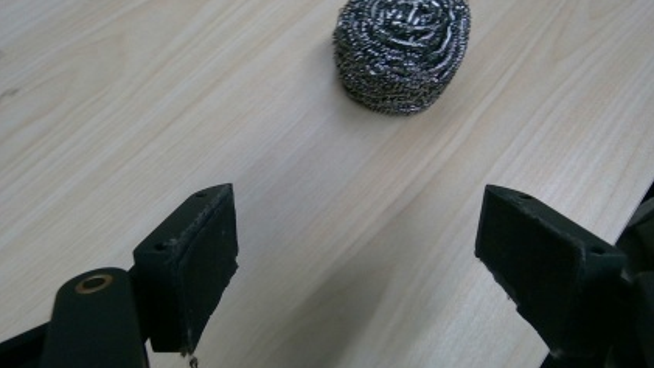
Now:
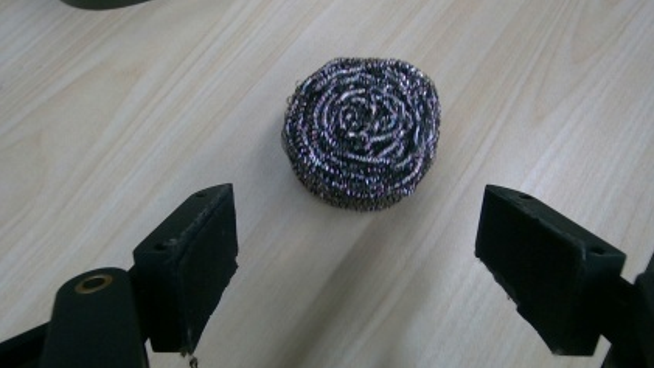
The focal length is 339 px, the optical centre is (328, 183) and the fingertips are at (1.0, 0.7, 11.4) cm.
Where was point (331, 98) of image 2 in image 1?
out of view
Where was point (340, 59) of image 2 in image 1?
out of view
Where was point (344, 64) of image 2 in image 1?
out of view
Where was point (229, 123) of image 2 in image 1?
[284, 38]
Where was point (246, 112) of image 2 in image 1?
[299, 31]
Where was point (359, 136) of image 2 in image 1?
[401, 25]
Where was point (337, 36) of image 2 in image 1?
out of view
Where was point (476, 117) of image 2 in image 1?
[499, 53]
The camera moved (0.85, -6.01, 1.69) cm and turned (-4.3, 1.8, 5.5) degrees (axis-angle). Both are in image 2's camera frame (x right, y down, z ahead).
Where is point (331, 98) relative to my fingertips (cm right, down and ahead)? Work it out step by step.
Same point in image 1: out of view, so can't triangulate
Depth by eye ≈ 12.0 cm
Right of the camera = (x − centre x) × depth / focal length = (331 − 328) × 12.0 / 339 = 0.1 cm
Down from the camera = (y − centre y) × depth / focal length = (98 − 183) × 12.0 / 339 = -3.0 cm
Offset = (right, down, depth) − fingertips = (0.1, -3.0, 12.0) − (1.0, 0.7, 11.4) = (-0.9, -3.7, 0.6) cm
Between the fingers? no
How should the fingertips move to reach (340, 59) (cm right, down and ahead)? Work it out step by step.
Same point in image 1: out of view, so can't triangulate
Depth by eye ≈ 12.7 cm
Right of the camera = (x − centre x) × depth / focal length = (340 − 328) × 12.7 / 339 = 0.4 cm
Down from the camera = (y − centre y) × depth / focal length = (59 − 183) × 12.7 / 339 = -4.6 cm
Offset = (right, down, depth) − fingertips = (0.4, -4.6, 12.7) − (1.0, 0.7, 11.4) = (-0.6, -5.3, 1.3) cm
Between the fingers? no
